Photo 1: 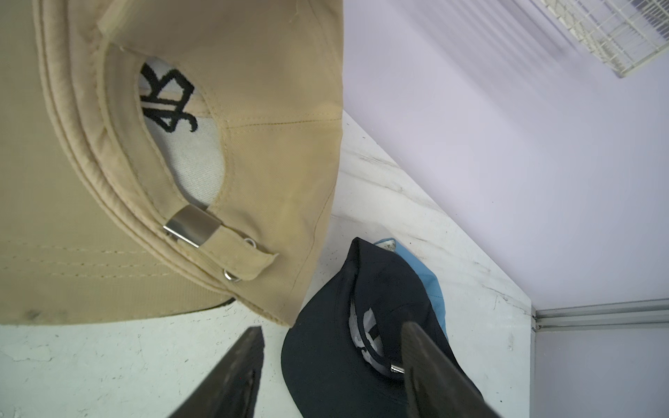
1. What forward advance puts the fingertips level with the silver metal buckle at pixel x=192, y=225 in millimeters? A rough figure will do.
40 millimetres.
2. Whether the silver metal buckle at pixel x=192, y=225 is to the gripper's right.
No.
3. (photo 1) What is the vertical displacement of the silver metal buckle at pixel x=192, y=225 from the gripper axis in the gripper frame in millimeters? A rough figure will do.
25 millimetres up.
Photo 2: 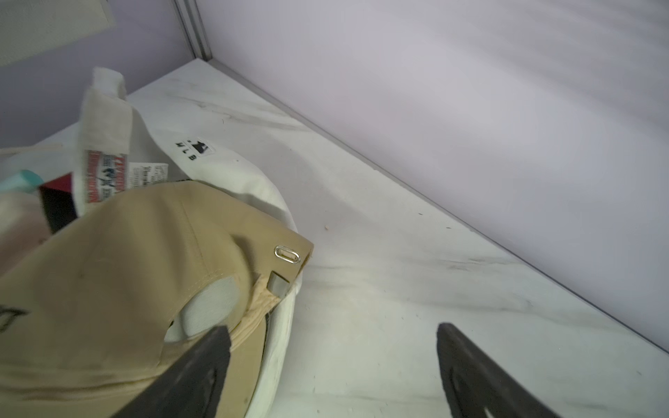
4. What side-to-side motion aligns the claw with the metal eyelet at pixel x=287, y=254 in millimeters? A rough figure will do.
38 millimetres to the left.
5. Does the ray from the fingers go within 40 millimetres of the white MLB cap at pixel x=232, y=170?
No.
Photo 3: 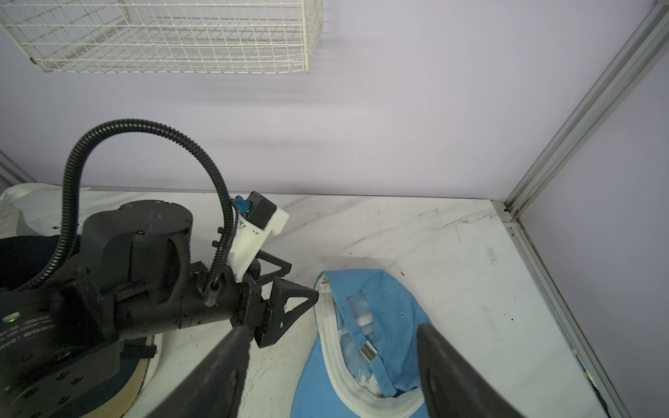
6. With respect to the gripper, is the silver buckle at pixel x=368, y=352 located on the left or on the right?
Right.
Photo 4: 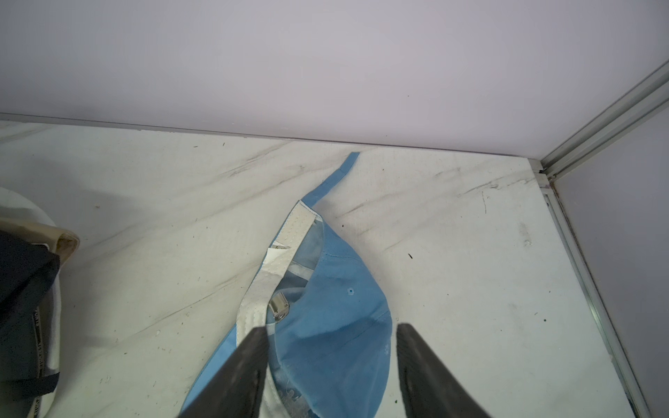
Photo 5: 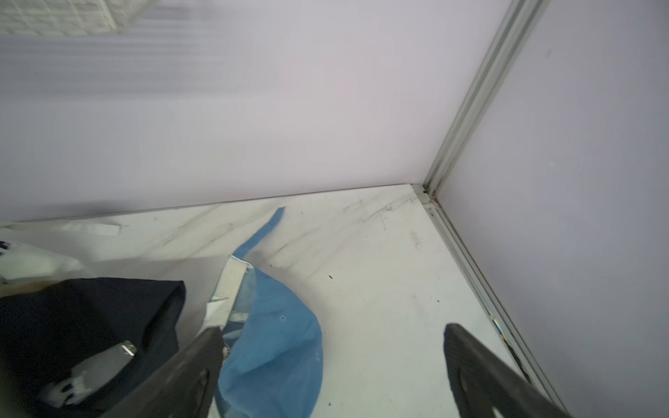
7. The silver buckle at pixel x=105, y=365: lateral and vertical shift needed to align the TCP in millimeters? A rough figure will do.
261 millimetres to the left and 188 millimetres down.
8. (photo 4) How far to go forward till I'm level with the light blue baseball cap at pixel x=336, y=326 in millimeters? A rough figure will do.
94 millimetres.
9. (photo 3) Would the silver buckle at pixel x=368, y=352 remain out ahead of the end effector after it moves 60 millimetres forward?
Yes.
